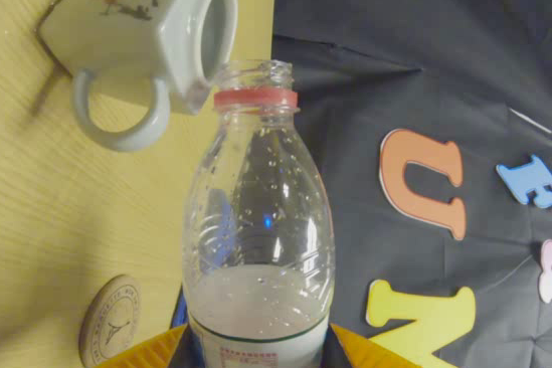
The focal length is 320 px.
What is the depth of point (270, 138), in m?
0.11
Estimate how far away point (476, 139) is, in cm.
96.6
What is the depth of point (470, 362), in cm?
53.2
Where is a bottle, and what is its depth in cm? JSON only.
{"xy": [259, 229], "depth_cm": 9.9}
